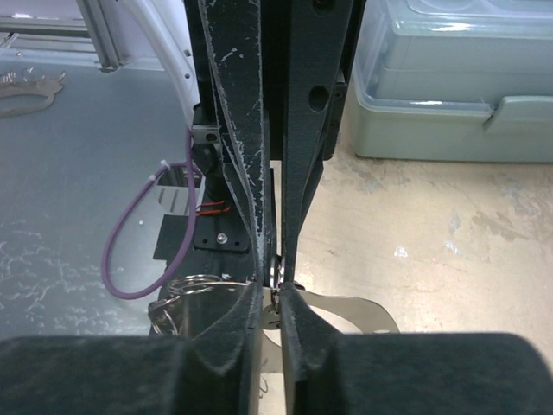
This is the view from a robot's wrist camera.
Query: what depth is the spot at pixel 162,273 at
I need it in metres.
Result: That's 0.450 metres.
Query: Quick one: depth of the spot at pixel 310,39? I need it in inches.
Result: It's 5.3 inches away.
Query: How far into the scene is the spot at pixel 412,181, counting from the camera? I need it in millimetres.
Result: The camera is 549 millimetres from the spot at pixel 412,181.
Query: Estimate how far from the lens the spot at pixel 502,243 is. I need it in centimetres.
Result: About 49.2 centimetres from the camera.
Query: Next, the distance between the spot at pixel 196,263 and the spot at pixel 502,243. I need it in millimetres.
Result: They're about 399 millimetres apart.
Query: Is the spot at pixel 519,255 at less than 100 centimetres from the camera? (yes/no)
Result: yes
